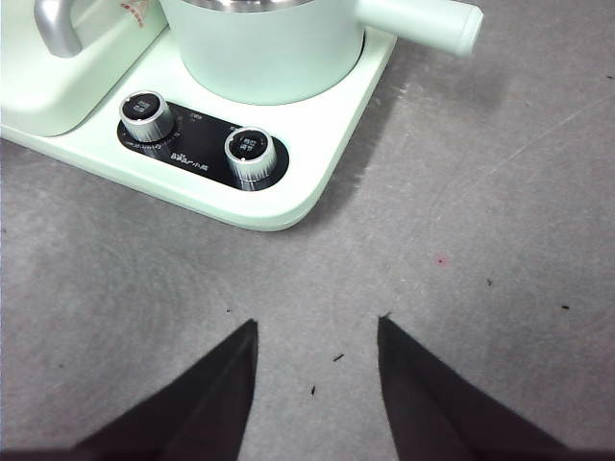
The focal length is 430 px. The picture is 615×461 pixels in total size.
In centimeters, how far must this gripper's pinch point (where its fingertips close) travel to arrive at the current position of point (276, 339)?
18.9

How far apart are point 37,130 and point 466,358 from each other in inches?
13.54

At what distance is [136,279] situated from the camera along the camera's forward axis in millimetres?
328

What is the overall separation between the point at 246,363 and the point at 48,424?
255 mm

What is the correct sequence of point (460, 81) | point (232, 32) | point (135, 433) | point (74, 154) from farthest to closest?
point (460, 81) → point (74, 154) → point (232, 32) → point (135, 433)

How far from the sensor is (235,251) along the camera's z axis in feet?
1.106

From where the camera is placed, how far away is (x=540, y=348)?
0.296m

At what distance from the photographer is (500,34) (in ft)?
1.450

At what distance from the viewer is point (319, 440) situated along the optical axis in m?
0.273

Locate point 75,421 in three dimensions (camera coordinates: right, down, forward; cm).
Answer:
(-15.6, 12.5, 28.3)

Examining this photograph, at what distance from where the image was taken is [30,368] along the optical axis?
0.982 ft

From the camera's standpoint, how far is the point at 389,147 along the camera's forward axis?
380 mm

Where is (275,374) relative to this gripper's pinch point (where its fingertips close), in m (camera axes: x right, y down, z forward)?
(-0.028, 0.068, 0.170)

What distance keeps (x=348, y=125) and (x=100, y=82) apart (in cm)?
19.1

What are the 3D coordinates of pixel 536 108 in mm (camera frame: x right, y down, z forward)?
(201, -110, 395)

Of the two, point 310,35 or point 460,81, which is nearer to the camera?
point 310,35

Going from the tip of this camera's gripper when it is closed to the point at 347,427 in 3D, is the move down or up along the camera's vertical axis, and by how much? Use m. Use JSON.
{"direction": "down", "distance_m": 0.097}

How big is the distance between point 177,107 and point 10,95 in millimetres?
112

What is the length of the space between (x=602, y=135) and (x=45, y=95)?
44.3 cm

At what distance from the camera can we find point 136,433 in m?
0.070

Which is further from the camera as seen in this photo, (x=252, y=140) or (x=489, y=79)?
(x=489, y=79)

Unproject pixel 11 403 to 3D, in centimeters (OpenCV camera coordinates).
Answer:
(-20.3, 11.7, 28.9)

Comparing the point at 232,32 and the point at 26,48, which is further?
the point at 26,48

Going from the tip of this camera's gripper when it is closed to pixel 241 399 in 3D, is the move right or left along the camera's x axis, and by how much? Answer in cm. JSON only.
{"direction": "left", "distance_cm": 1.8}

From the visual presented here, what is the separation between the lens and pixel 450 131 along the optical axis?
0.386m

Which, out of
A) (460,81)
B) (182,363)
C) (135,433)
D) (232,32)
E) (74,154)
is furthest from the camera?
(460,81)
